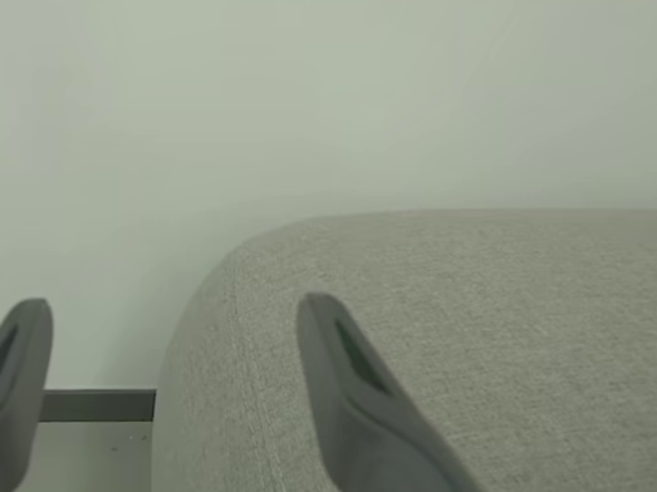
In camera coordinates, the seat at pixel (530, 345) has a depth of 266mm.
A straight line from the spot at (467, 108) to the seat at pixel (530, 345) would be 264mm long.
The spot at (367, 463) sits 81mm from the camera.
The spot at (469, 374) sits 250mm from the camera.
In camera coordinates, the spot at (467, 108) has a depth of 492mm.
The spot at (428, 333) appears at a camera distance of 269mm.
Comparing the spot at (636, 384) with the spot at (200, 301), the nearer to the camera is the spot at (636, 384).
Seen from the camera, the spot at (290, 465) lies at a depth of 223mm.
